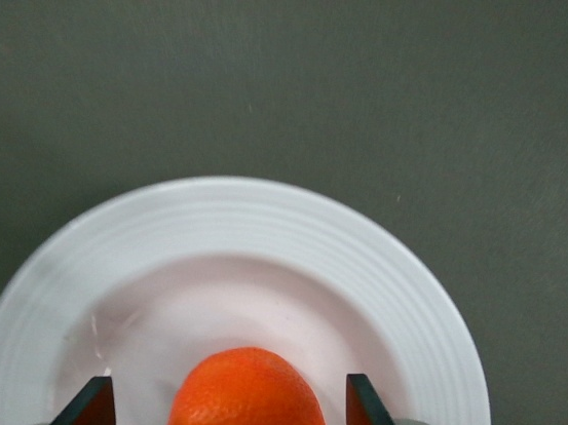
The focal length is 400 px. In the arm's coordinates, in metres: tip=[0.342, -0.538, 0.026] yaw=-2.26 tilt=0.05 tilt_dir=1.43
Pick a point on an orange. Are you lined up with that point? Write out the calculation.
Orange: at (245, 421)
Spot straight below the gripper: (231, 401)
Error right in the picture: about 0.008 m
Error up in the picture: about 0.009 m, after correcting for the viewing angle (in raw pixels, the point is below the landing spot)
Picture right, in the arm's axes = (cos(yaw), sin(yaw)) = (cos(-2.26), sin(-2.26)) = (-0.636, -0.772)
Picture up, in the arm's axes = (-sin(yaw), cos(yaw)) = (0.772, -0.636)
Move = error right * picture right + error up * picture up = 0.008 * (-0.636, -0.772) + 0.009 * (0.772, -0.636) = (0.002, -0.012) m
Target = tip + move = (0.342, -0.538) + (0.002, -0.012) = (0.344, -0.550) m
Length of the move = sqrt(0.002^2 + (-0.012)^2) = 0.012 m
Lined up (within 0.02 m)? 0.012 < 0.02, so yes
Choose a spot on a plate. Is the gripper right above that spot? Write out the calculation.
Plate: at (233, 221)
Spot straight below the gripper: (231, 401)
Error right in the picture: about 0.002 m
Error up in the picture: about 0.074 m
Picture right, in the arm's axes = (cos(yaw), sin(yaw)) = (cos(-2.26), sin(-2.26)) = (-0.636, -0.772)
Picture up, in the arm's axes = (-sin(yaw), cos(yaw)) = (0.772, -0.636)
Move = error right * picture right + error up * picture up = 0.002 * (-0.636, -0.772) + 0.074 * (0.772, -0.636) = (0.056, -0.049) m
Target = tip + move = (0.342, -0.538) + (0.056, -0.049) = (0.398, -0.587) m
Length of the move = sqrt(0.056^2 + (-0.049)^2) = 0.074 m
Lined up (within 0.02 m)? 0.074 >= 0.02, so no
